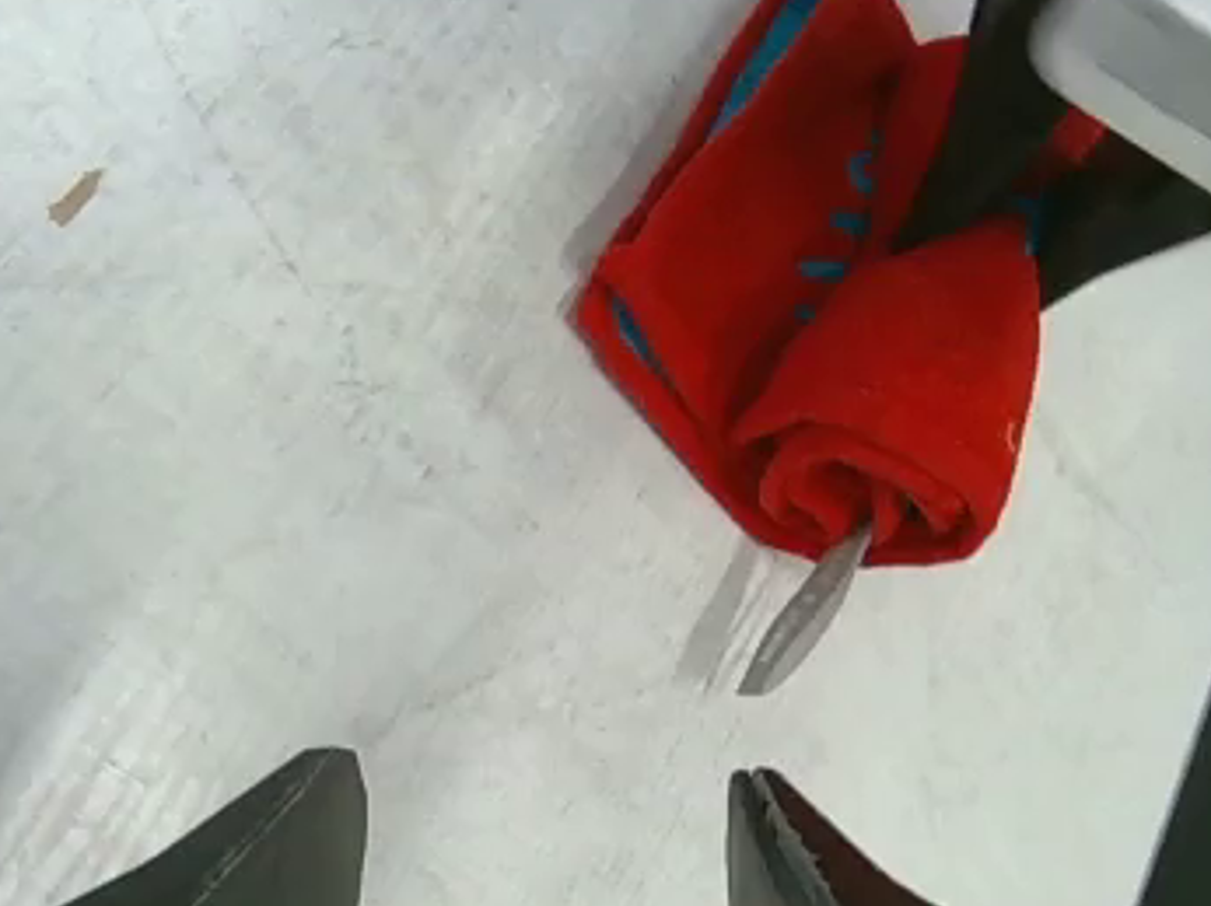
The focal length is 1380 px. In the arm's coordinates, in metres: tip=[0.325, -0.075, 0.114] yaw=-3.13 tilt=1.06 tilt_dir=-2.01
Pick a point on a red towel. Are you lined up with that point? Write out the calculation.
Red towel: at (838, 383)
Where the gripper would land if lowered straight down: (185, 741)
Gap right in the image ≈ 0.121 m
Gap up in the image ≈ 0.070 m
Image right, in the arm's axes = (cos(yaw), sin(yaw)) = (cos(-3.13), sin(-3.13)) = (-1.000, -0.012)
Image up, in the arm's axes = (-sin(yaw), cos(yaw)) = (0.012, -1.000)
Move = gap right × image right + gap up × image up = 0.121 × (-1.000, -0.012) + 0.070 × (0.012, -1.000) = (-0.120, -0.071) m
New position = tip + move = (0.325, -0.075) + (-0.120, -0.071) = (0.205, -0.146) m
Length of the move = √((-0.120)² + (-0.071)²) = 0.139 m
Lined up (within 0.02 m)? 0.139 ≥ 0.02, so no
